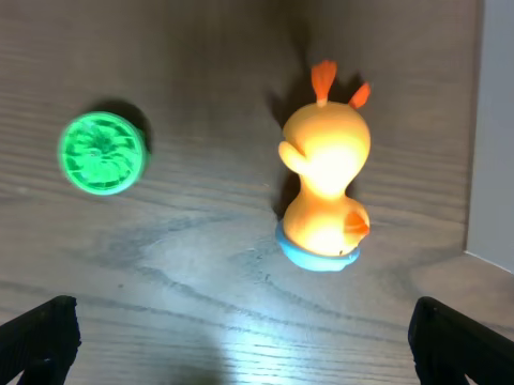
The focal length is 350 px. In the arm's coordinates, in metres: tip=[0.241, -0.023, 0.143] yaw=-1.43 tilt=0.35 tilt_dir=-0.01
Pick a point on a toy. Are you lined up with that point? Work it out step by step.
Toy: at (323, 228)
Going straight down, the gripper lands at: (226, 217)
Gap right in the picture ≈ 0.056 m
Gap up in the picture ≈ 0.002 m
Picture right, in the arm's axes = (cos(yaw), sin(yaw)) = (cos(-1.43), sin(-1.43)) = (0.140, -0.990)
Picture up, in the arm's axes = (-sin(yaw), cos(yaw)) = (0.990, 0.140)
Move = gap right × picture right + gap up × picture up = 0.056 × (0.140, -0.990) + 0.002 × (0.990, 0.140) = (0.010, -0.055) m
Target = tip + move = (0.241, -0.023) + (0.010, -0.055) = (0.251, -0.078) m
Distance to move = √(0.010² + (-0.055)²) = 0.056 m
Lined up (within 0.02 m)? 0.056 ≥ 0.02, so no
